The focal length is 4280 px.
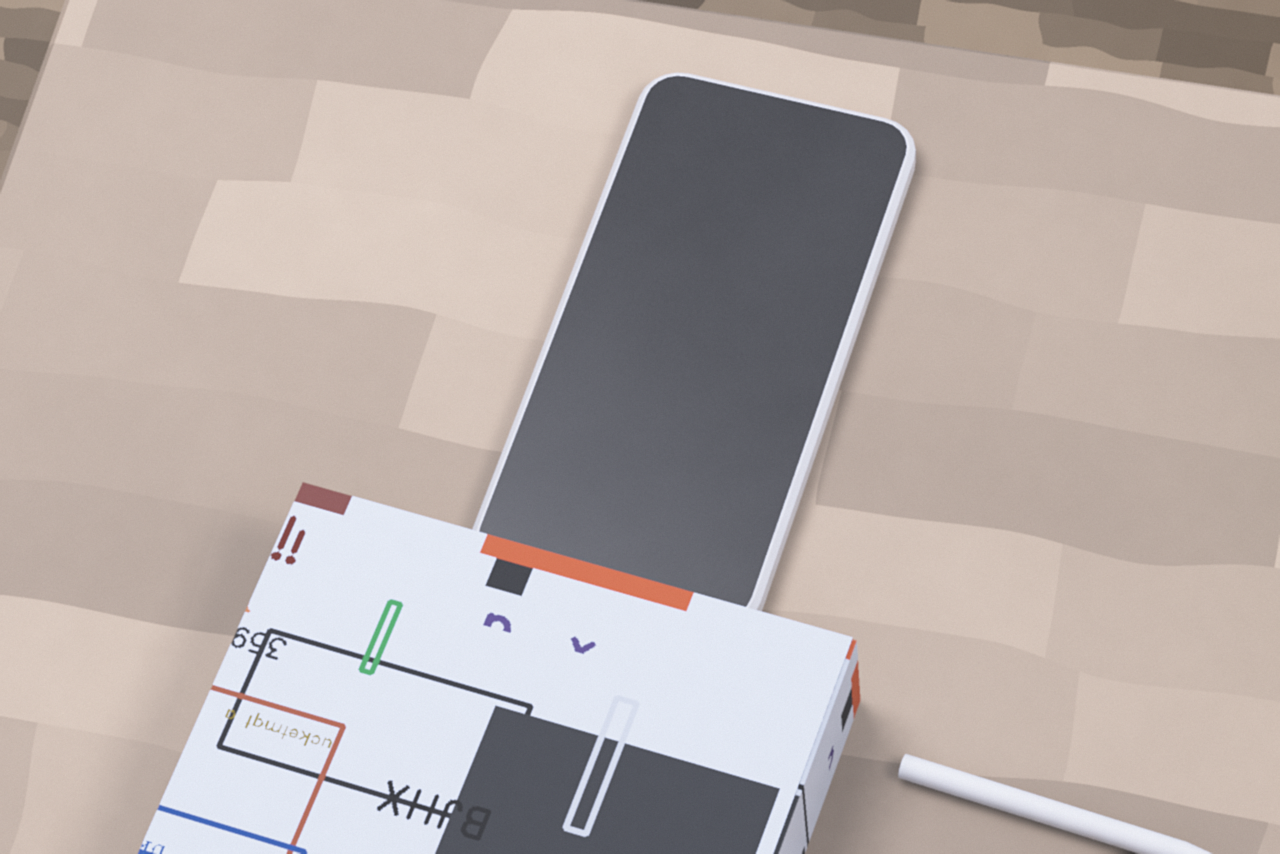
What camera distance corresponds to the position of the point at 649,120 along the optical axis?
1.065 m

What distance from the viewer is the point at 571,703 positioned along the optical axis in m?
0.960

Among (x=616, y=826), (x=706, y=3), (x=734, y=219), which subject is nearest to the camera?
(x=616, y=826)

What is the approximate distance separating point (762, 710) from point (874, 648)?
0.166 ft

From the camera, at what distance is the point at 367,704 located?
96.4 centimetres

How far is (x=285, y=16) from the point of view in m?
1.100

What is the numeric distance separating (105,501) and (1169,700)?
0.259m

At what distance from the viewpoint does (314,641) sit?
0.973 m

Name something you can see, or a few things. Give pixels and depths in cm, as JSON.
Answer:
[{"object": "phone", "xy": [702, 337], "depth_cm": 103.3}]

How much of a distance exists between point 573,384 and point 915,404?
0.082m

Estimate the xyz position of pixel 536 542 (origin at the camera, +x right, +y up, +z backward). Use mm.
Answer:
(-24, -27, -1008)

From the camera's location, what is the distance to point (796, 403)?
3.353 ft

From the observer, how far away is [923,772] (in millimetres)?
974

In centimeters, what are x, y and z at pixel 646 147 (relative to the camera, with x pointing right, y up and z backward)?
(0.2, 6.9, -106.1)

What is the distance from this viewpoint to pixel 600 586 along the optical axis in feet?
3.198

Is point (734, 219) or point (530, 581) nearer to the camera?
point (530, 581)

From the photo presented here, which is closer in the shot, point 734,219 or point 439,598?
point 439,598

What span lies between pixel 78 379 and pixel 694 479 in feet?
0.514
